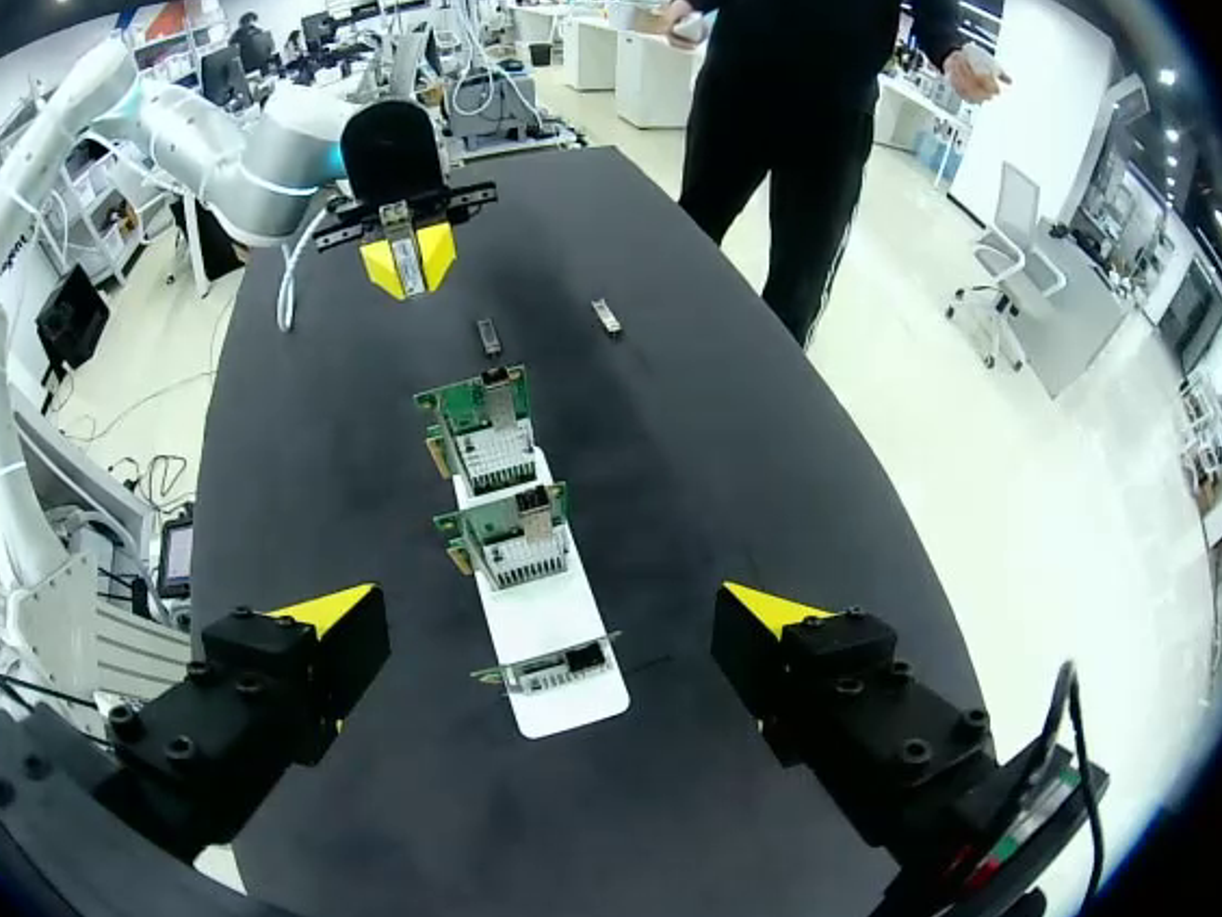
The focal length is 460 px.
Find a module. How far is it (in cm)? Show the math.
Pixel: (484, 430)
Edge pixels: (430, 447), (528, 420)
Apparent size = √((528 − 430)² + (447 − 420)²) = 102 px
True size ≈ 6.5 cm
Distance = focal length × true size / apparent size = 460 × 6.5 / 102 = 29.3 cm
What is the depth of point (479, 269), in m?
0.533
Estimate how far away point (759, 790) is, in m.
0.234
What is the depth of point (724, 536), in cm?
34.6
